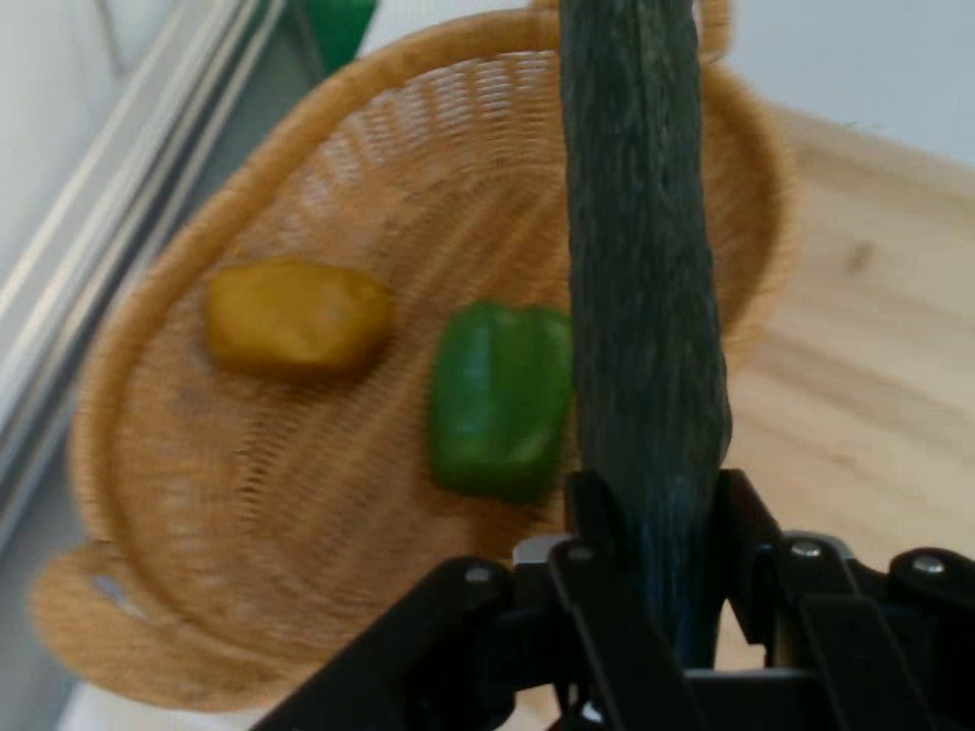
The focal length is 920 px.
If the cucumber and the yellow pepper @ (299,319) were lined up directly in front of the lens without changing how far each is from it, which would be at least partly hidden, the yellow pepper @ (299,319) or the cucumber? the yellow pepper
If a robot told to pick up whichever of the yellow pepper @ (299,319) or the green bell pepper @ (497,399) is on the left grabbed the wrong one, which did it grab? the green bell pepper
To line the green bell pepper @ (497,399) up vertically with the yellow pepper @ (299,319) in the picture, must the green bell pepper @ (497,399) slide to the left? yes
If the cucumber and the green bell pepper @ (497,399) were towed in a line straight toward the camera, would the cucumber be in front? yes
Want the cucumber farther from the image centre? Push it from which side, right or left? left
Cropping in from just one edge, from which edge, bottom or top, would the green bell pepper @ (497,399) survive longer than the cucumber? top
